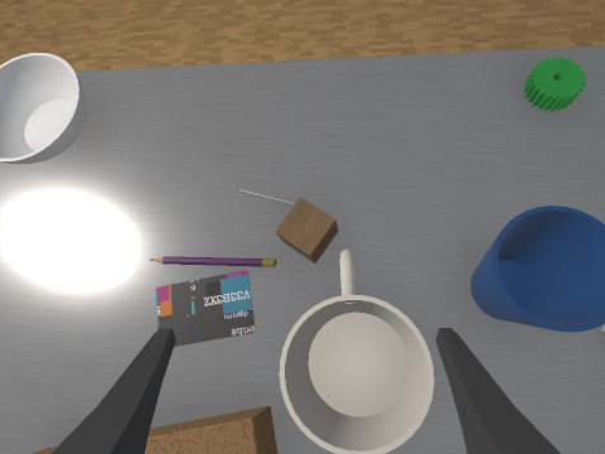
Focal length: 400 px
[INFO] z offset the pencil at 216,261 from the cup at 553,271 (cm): 6.7
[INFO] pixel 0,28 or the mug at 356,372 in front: mug at 356,372
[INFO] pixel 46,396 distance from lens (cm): 35.0
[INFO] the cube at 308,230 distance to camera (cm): 32.0
